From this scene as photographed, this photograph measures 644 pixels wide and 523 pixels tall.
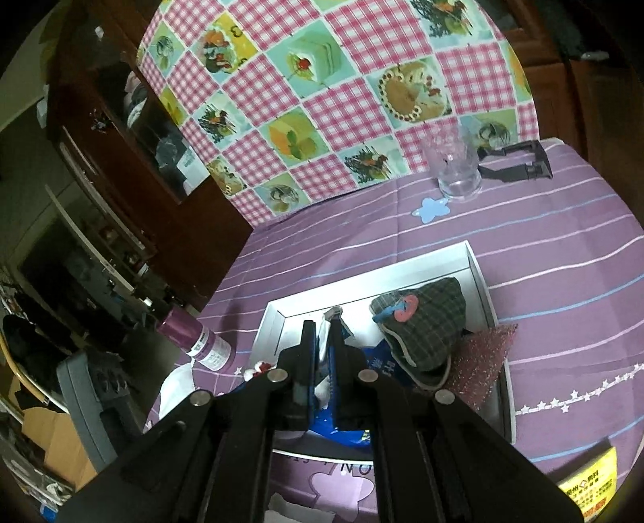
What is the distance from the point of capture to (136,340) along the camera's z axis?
2.672 meters

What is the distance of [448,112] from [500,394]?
1.355 ft

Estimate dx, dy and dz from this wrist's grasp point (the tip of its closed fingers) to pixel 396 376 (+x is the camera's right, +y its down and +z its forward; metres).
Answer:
(0.067, 0.061, 0.065)

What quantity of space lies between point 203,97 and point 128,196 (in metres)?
0.748

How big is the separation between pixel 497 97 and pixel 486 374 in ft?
1.394

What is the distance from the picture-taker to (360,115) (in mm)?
373

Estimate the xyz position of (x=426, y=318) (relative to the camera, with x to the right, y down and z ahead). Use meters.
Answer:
(0.079, 0.039, 0.169)

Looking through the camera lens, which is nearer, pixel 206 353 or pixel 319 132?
pixel 206 353

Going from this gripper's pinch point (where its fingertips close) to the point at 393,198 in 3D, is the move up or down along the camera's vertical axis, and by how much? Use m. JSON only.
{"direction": "up", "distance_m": 0.158}

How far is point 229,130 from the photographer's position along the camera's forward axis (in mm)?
462

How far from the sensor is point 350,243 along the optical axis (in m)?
0.402

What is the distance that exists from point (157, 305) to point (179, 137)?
25.79 inches

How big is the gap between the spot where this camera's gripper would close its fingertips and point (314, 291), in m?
0.179

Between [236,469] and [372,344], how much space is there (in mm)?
222

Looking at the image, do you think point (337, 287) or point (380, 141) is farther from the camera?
point (380, 141)

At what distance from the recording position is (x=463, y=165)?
0.913 feet

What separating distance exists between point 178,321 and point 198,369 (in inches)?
5.89

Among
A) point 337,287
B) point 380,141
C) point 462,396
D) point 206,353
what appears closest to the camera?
point 462,396

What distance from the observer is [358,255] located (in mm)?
372

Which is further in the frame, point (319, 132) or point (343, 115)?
point (319, 132)

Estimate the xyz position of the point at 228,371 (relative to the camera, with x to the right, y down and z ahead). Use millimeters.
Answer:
(-144, 169, 349)

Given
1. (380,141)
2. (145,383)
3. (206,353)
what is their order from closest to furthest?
(206,353) → (380,141) → (145,383)

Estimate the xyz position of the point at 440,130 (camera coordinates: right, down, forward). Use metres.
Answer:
(0.203, -0.226, 0.334)

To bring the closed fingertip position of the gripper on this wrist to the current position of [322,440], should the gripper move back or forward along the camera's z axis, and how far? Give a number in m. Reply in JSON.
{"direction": "forward", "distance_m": 0.063}

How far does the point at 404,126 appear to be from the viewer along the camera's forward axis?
371mm

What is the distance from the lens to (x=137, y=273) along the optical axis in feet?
6.462

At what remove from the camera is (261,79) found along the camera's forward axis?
34.5cm
